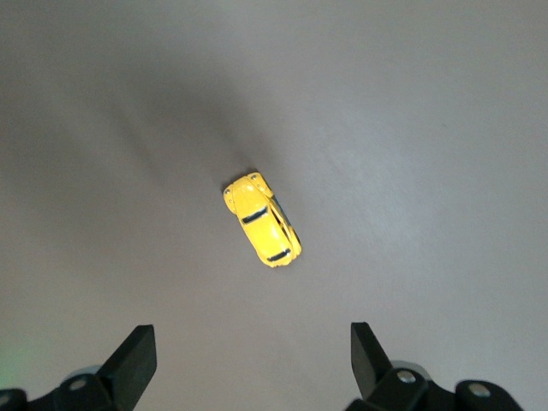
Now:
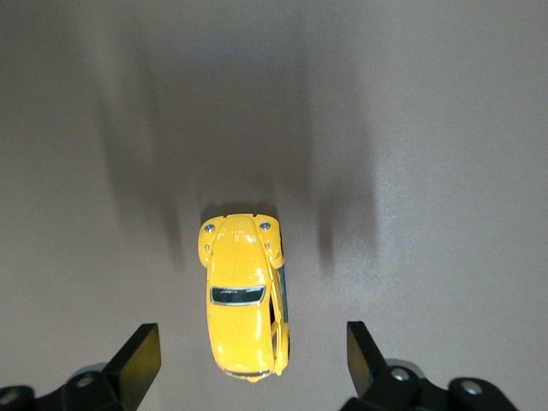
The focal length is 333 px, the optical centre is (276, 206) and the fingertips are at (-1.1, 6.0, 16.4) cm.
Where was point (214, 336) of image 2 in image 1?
[253, 240]
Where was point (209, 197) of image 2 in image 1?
[220, 178]
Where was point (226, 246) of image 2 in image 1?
[239, 196]
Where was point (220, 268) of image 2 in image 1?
[241, 207]
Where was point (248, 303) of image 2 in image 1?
[261, 216]
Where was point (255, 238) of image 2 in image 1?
[252, 186]
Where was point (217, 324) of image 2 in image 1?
[252, 233]
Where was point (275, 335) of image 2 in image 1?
[283, 228]
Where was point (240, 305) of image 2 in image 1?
[258, 218]
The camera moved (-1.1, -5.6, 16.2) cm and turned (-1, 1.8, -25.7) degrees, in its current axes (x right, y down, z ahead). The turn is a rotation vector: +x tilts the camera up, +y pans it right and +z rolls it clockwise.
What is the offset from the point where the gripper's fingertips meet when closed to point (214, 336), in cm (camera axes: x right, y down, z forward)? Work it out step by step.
In image 1: (253, 240)
Lens distortion: small
Without the rotation = (253, 240) rotated by (1, -1.8, 25.7) degrees = (232, 219)
Disparity in y = 219 − 336 = -117 px
Pixels from centre = 219 − 206 = 13 px
Depth = (focal length × move down − pixels from centre × move ahead) ÷ disparity = (333 × (-5.6) − 13 × 16.2) ÷ (-117) = (-1864.8 − 210.6) ÷ (-117) = -2075.4 ÷ (-117) = 17.7 cm
Right of the camera = (x − centre x) × depth ÷ focal length = (214 − 276) × 17.7 ÷ 333 = -3.3 cm
Down from the camera = (y − centre y) × depth ÷ focal length = (336 − 206) × 17.7 ÷ 333 = 6.9 cm
Offset = (right, down, depth) − fingertips = (-3.3, 6.9, 17.7) − (-1.1, 6.0, 16.4) = (-2.2, 0.9, 1.3) cm
Is that point where the fingertips would close? maybe
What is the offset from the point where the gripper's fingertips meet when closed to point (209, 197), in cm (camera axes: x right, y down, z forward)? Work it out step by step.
In image 1: (220, 178)
Lens distortion: small
Without the rotation = (220, 178) rotated by (1, -1.8, 25.7) degrees = (229, 148)
Disparity in y = 148 − 197 = -49 px
Pixels from centre = 148 − 206 = -58 px
Depth = (focal length × move down − pixels from centre × move ahead) ÷ disparity = (333 × (-5.6) − (-58) × 16.2) ÷ (-49) = (-1864.8 − (-939.6)) ÷ (-49) = -925.2 ÷ (-49) = 18.9 cm
Right of the camera = (x − centre x) × depth ÷ focal length = (209 − 276) × 18.9 ÷ 333 = -3.8 cm
Down from the camera = (y − centre y) × depth ÷ focal length = (197 − 206) × 18.9 ÷ 333 = -0.5 cm
Offset = (right, down, depth) − fingertips = (-3.8, -0.5, 18.9) − (-1.1, 6.0, 16.4) = (-2.7, -6.5, 2.5) cm
Is that point where the fingertips would close? no
